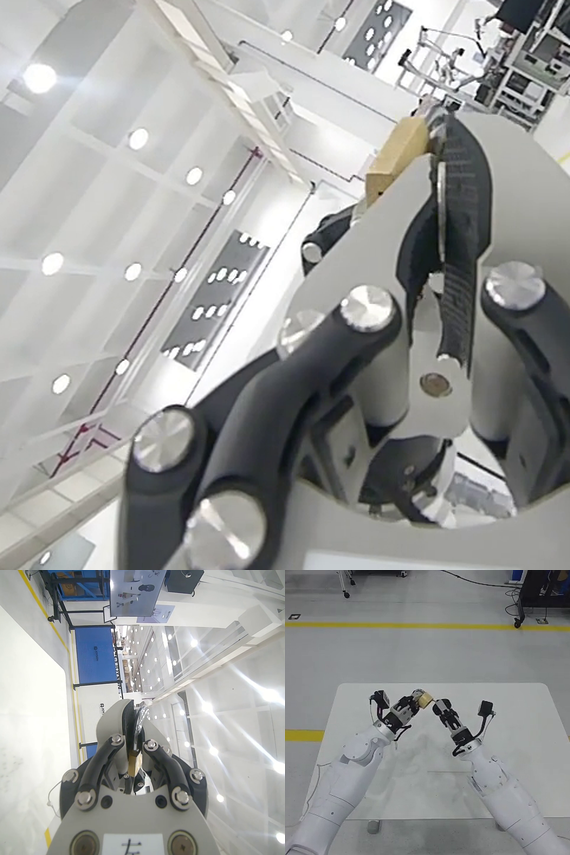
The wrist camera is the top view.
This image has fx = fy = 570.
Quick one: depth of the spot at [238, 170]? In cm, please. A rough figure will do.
713
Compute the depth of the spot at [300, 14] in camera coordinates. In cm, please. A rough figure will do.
627
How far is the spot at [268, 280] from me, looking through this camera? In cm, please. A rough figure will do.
722
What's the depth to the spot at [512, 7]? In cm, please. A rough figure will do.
418
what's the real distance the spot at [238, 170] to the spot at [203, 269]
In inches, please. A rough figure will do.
49
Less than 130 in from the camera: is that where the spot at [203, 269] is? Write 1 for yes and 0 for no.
0
